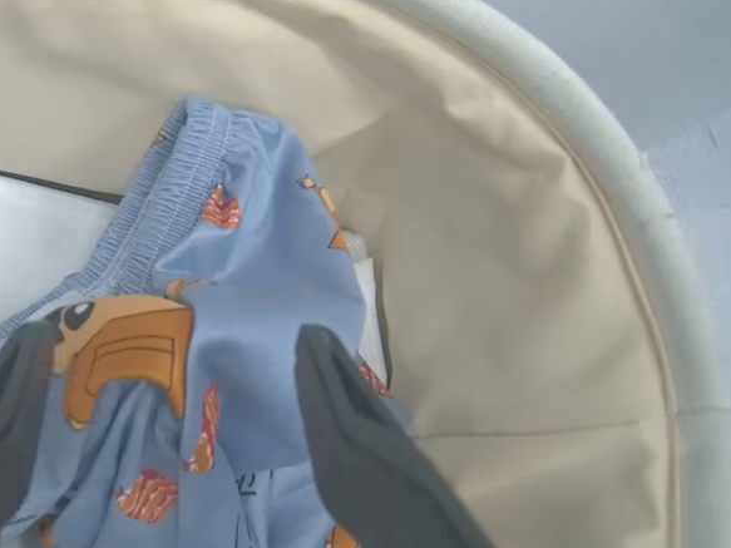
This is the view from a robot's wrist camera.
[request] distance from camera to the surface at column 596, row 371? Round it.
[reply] around 21 centimeters
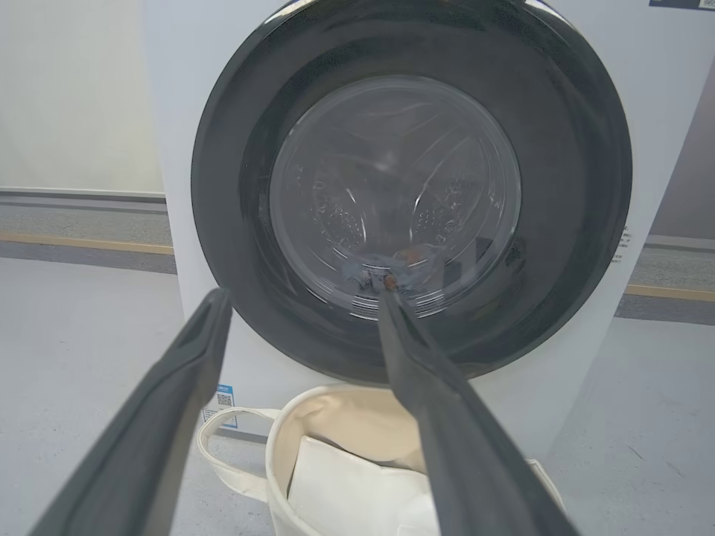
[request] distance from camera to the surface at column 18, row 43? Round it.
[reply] around 130 centimeters
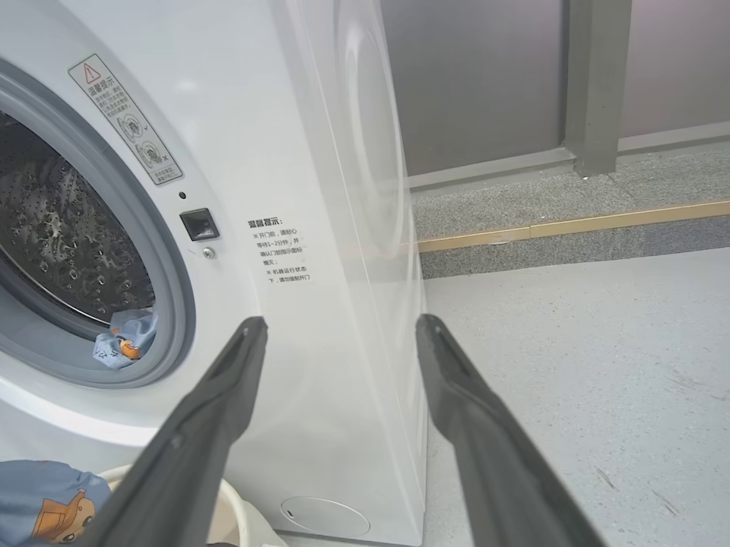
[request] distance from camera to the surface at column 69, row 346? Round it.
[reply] around 42 centimeters
